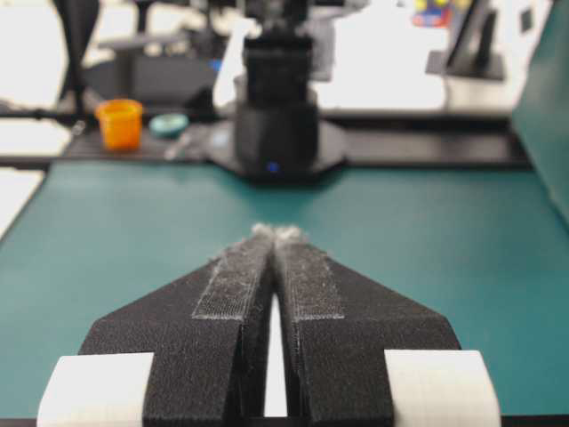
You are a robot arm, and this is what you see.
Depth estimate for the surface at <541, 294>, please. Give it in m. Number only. 0.617
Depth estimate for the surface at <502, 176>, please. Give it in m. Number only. 0.864
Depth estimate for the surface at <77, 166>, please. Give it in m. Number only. 0.843
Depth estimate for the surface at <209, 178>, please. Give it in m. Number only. 0.826
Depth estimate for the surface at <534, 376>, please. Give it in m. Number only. 0.513
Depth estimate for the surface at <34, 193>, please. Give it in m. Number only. 0.769
